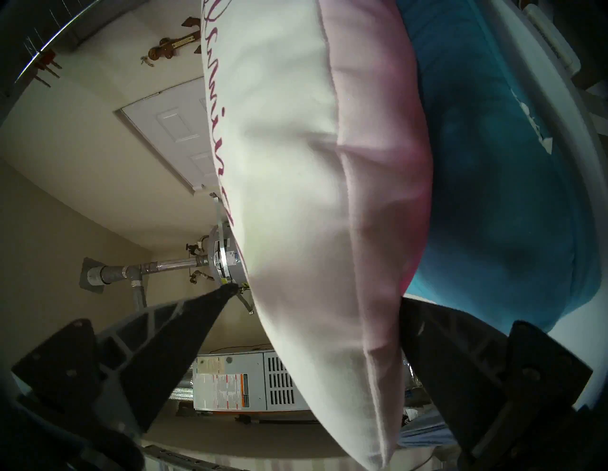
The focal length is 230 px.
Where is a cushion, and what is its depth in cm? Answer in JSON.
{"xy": [317, 126], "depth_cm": 8.3}
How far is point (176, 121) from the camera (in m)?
1.217
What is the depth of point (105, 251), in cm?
200.3
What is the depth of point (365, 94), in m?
0.080
